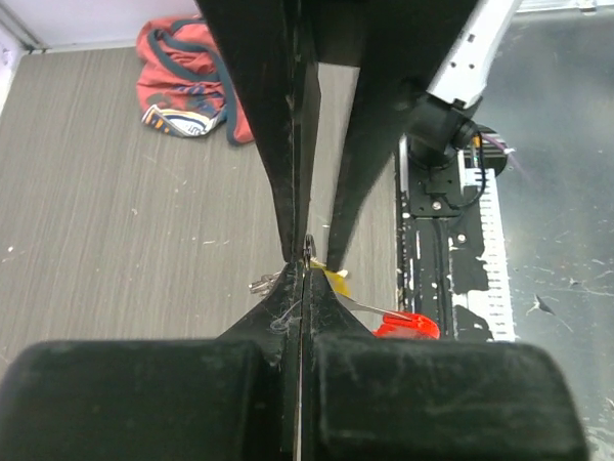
Tell me the distance between the camera and the spot at 412,267. Report lengths in inches. Answer in JSON.

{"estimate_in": 20.8}

What's the z-distance of the spot at 9,126 from the camera (inches)? Answer in JSON.

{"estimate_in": 28.0}

How far do you reckon the spot at 432,201 is from the spot at 163,77 (inches)? Answer in JSON.

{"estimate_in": 18.0}

Compare the depth of the spot at 249,390 and the spot at 437,240. Which is farther? Answer in JSON.

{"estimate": "spot at 437,240"}

What's the camera depth reading for the spot at 483,186 (inches)? Answer in JSON.

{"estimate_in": 21.4}

which is deeper the spot at 163,77 or the spot at 432,201
Answer in JSON.

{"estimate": "spot at 163,77"}

What is the distance between the spot at 9,126 and the spot at 249,390, measured point to point (inches)? Answer in JSON.

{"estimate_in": 34.6}

how far apart the spot at 412,267 and the spot at 437,240
Report lengths in inches. Answer in JSON.

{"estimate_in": 2.0}

